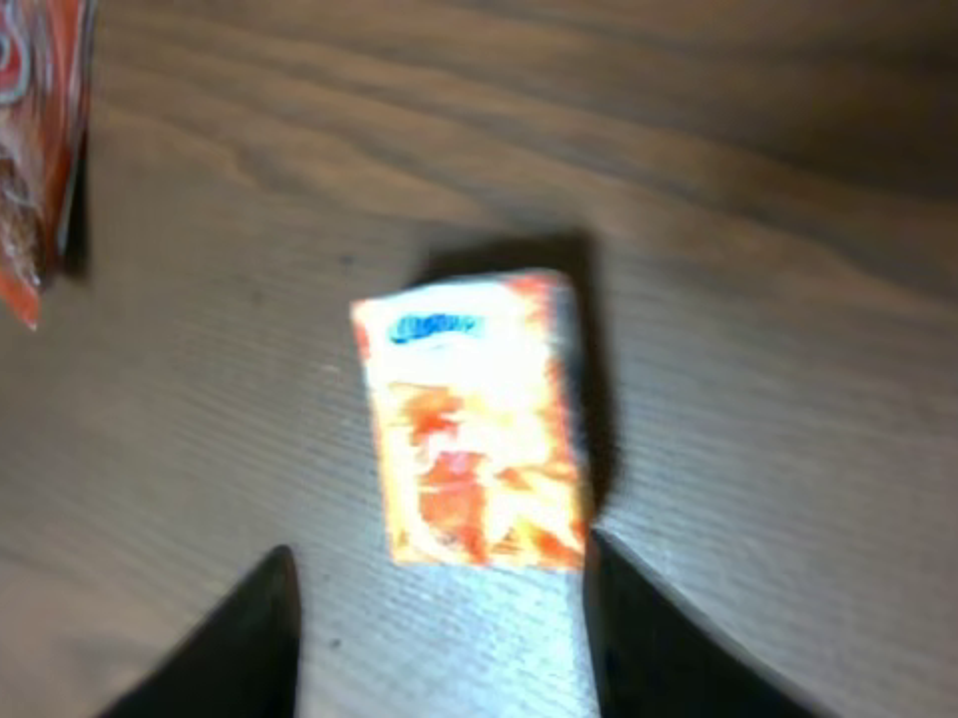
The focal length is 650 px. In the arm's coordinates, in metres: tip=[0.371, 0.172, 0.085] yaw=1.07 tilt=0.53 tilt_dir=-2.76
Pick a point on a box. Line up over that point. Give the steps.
Box: at (476, 423)
Going straight down, the gripper lands at: (543, 472)
Error right in the picture ≈ -0.017 m
Error up in the picture ≈ 0.011 m
Picture right, in the arm's axes = (cos(yaw), sin(yaw)) = (cos(1.07), sin(1.07)) = (0.480, 0.877)
Picture up, in the arm's axes = (-sin(yaw), cos(yaw)) = (-0.877, 0.480)
Move = error right × picture right + error up × picture up = -0.017 × (0.480, 0.877) + 0.011 × (-0.877, 0.480) = (-0.018, -0.010) m
Target = tip + move = (0.371, 0.172) + (-0.018, -0.010) = (0.353, 0.162) m
Length of the move = √((-0.018)² + (-0.010)²) = 0.021 m
Lined up to begin with (within 0.02 m)? 0.021 ≥ 0.02, so no
